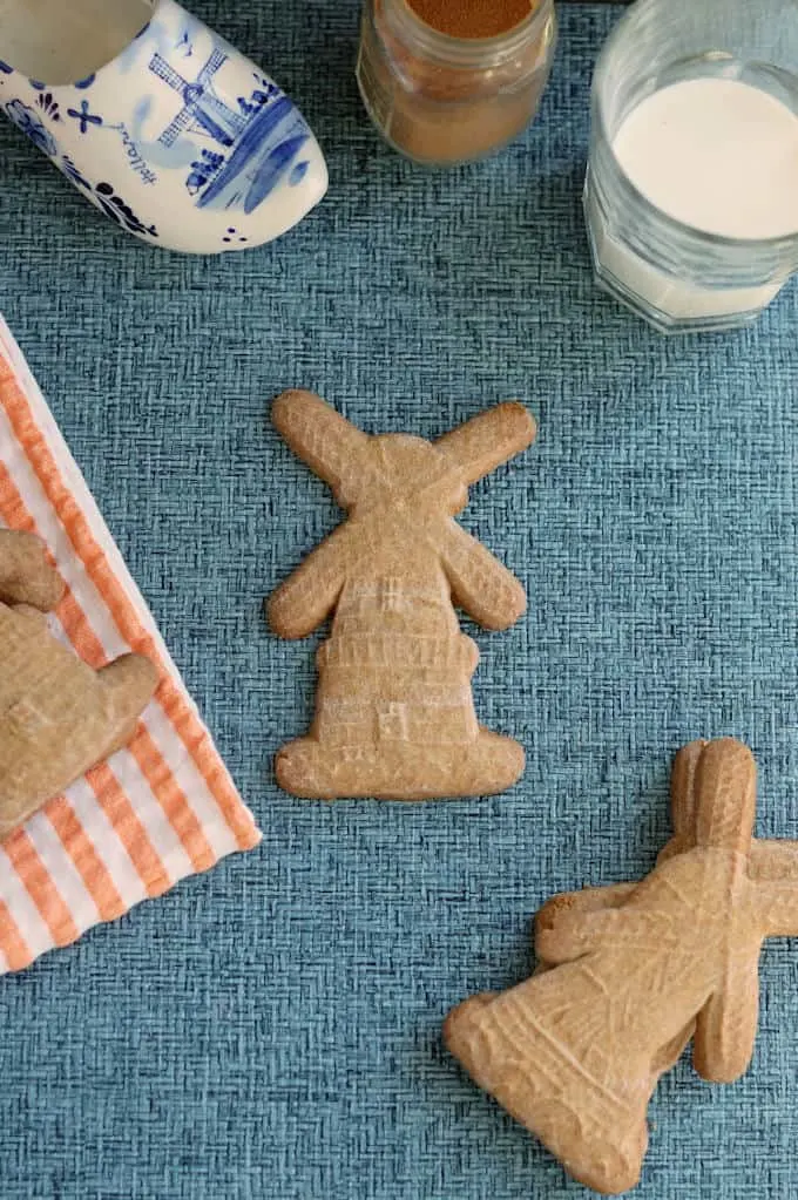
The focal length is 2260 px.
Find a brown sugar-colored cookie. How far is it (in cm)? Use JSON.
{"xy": [397, 611], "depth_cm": 53.3}
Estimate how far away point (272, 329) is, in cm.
55.2
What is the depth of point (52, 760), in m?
0.513
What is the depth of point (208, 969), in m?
0.531
